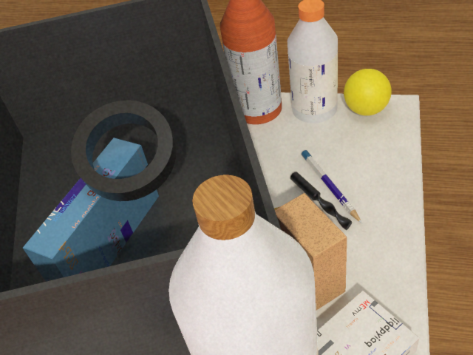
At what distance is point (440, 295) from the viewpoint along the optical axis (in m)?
1.38

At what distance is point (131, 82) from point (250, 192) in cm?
54.2

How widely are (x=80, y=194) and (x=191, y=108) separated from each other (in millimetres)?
262

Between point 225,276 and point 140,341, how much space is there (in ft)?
0.82

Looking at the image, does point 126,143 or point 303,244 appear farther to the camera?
point 126,143

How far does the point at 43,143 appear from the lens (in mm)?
804

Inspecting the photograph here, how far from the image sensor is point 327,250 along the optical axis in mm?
514

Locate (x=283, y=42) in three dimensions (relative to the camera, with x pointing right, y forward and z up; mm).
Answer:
(178, 2160, 511)

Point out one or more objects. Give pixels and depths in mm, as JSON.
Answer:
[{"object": "pencil", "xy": [330, 185], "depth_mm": 678}]

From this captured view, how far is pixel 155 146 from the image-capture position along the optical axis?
0.77 metres

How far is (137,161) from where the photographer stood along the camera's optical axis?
0.64 m

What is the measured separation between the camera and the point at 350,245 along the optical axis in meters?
0.63

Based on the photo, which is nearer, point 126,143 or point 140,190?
point 140,190

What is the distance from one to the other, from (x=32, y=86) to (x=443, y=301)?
1.06 m

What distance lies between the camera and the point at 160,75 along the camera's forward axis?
78.7cm

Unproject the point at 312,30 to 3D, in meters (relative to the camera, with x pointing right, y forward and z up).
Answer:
(0.091, 0.676, 0.174)

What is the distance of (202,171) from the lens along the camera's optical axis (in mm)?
727
